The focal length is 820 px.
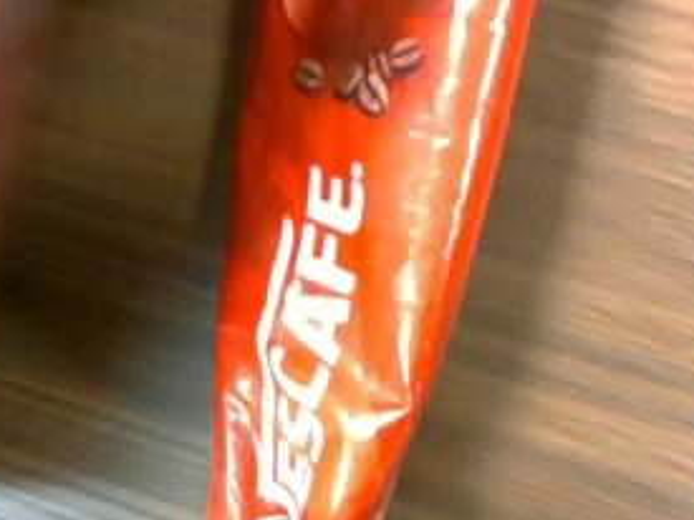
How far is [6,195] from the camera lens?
10.9cm

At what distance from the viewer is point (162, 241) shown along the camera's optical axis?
104 mm

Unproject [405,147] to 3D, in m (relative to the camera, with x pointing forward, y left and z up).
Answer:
(0.077, -0.005, 0.010)

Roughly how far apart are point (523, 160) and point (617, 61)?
0.013 meters

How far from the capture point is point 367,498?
8.0cm

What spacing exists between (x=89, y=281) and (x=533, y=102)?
6.1cm

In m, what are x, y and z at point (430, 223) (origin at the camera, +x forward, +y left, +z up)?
(0.078, -0.008, 0.003)

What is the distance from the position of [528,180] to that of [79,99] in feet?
0.186

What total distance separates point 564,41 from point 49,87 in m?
0.064

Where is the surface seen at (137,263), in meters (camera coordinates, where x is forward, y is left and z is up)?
(0.105, 0.027, -0.001)

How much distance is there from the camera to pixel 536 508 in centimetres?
9.6

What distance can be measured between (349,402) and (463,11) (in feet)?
0.126

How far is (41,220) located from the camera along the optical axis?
0.108m

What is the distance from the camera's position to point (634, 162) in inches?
3.32

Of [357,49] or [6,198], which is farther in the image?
[6,198]

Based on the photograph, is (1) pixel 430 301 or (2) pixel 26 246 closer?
(1) pixel 430 301

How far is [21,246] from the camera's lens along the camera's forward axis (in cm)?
11.0

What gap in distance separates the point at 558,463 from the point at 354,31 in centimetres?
5.3

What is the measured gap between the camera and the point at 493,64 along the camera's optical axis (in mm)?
74

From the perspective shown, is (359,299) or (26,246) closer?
(359,299)

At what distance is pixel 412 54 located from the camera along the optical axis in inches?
2.96
